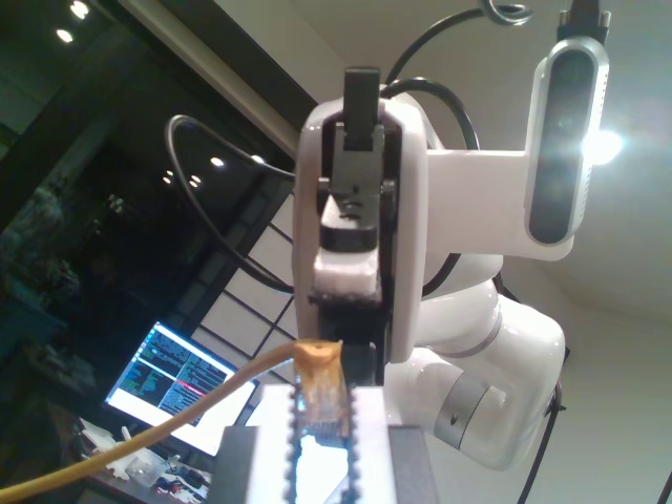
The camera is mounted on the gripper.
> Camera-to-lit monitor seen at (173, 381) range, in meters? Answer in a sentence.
It's 1.97 meters away.
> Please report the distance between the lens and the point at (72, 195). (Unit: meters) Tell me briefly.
Depth: 2.37 meters.
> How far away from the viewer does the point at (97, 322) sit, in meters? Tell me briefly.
Around 2.42 meters.
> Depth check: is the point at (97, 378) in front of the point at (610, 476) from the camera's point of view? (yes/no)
yes
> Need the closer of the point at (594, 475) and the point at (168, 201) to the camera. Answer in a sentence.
The point at (168, 201) is closer.
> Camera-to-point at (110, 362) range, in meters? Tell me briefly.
Somewhere near 2.35 meters.
